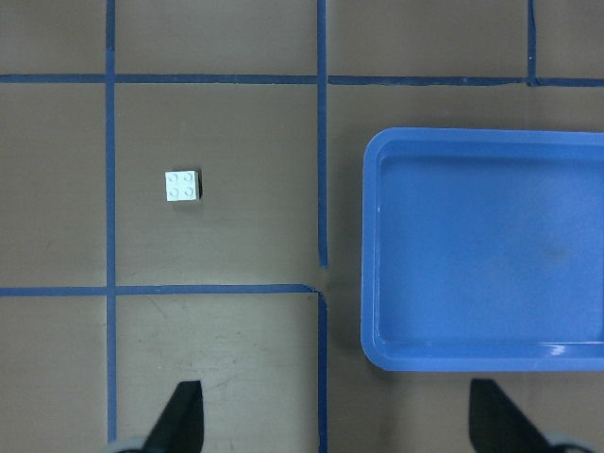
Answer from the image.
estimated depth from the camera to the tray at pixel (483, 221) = 20.0 in
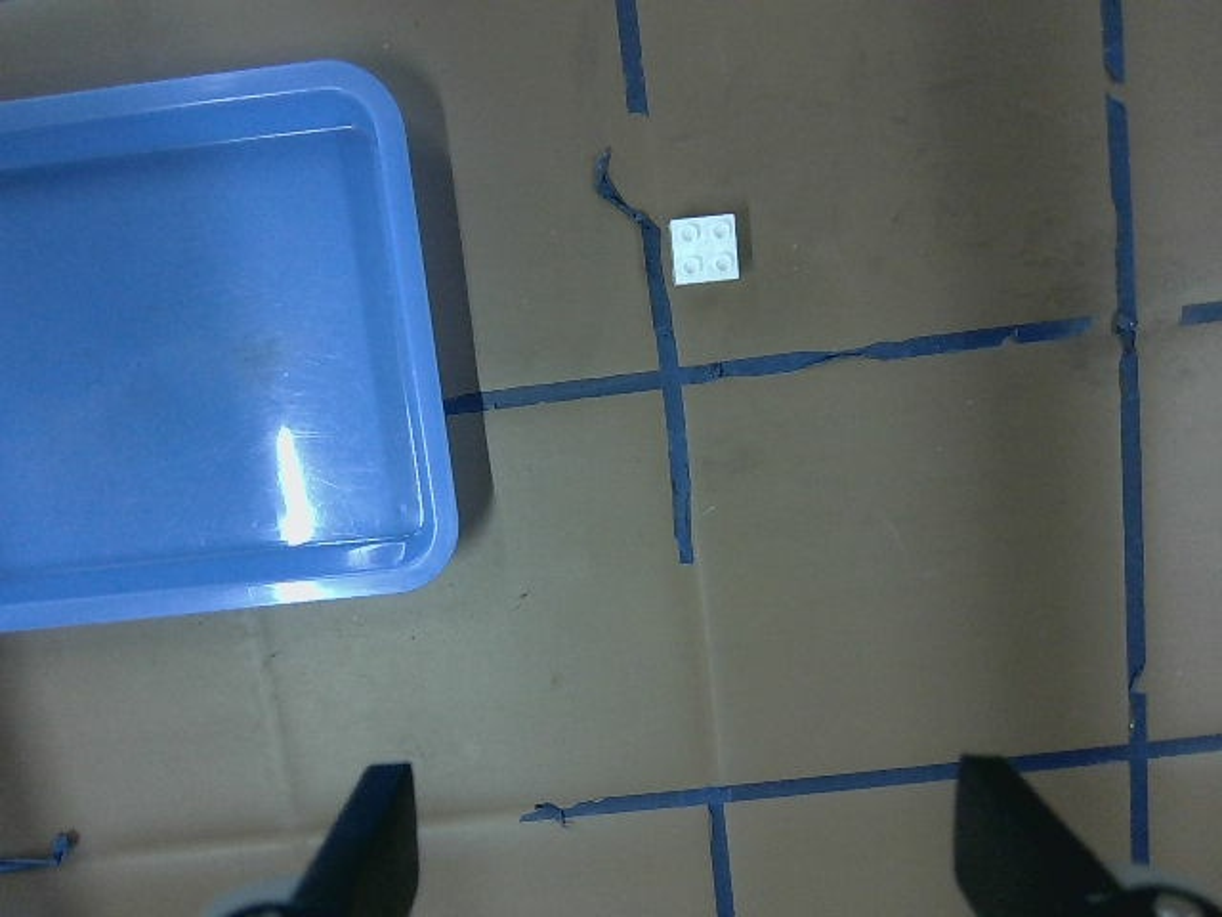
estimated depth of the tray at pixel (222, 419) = 18.8 in
